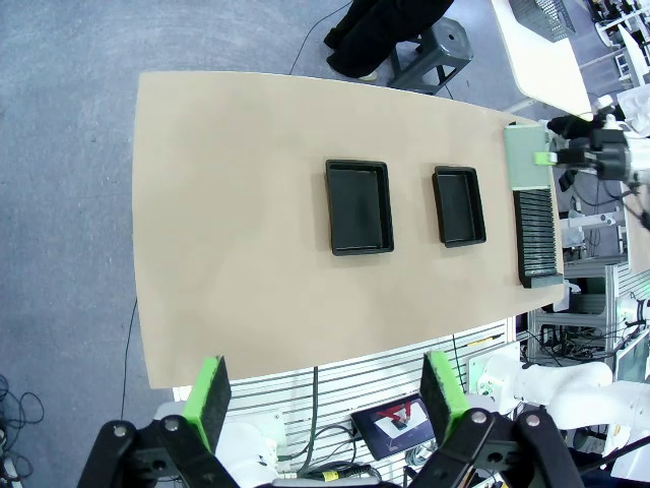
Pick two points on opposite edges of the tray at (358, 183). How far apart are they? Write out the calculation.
Real span ~ 12.9 cm
Edge pixels: (329, 208), (389, 203)
Apparent span = sqrt((389 - 329)**2 + (208 - 203)**2) = 60 px
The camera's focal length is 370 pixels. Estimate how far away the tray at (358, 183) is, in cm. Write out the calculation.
Depth = focal length * real span / apparent span = 370 * 12.9 / 60 = 79.5 cm
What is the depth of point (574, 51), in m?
2.98
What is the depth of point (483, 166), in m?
0.91
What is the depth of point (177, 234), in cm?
61.0
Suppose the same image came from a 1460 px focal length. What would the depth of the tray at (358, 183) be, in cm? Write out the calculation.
Depth = focal length * real span / apparent span = 1460 * 12.9 / 60 = 313.9 cm
